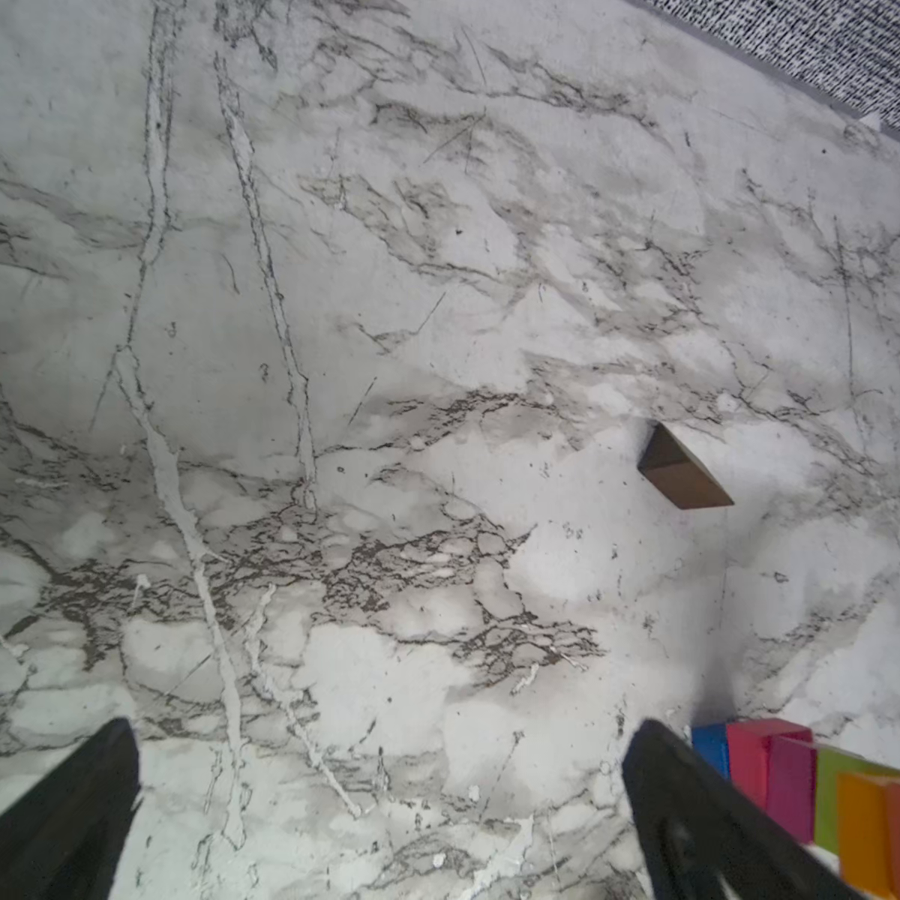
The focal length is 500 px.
Sorting by position in the frame with the lowest in the image listed first, which of the dark brown block at (672,470) or the red block at (747,736) comes first?
Answer:
the red block
Using the usual image convention with the origin at the top-left corner, which has a greater row index: the dark brown block at (672,470) or the red block at (747,736)?
Answer:
the red block
